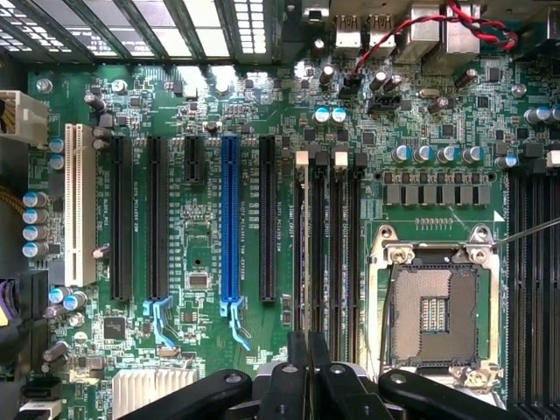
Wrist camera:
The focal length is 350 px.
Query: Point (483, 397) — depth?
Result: 189 millimetres.
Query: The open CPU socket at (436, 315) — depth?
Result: 197 millimetres.
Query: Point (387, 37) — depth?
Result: 155 millimetres.
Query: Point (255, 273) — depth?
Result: 196 millimetres.
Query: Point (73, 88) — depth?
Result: 194 millimetres.
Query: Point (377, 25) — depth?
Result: 182 millimetres.
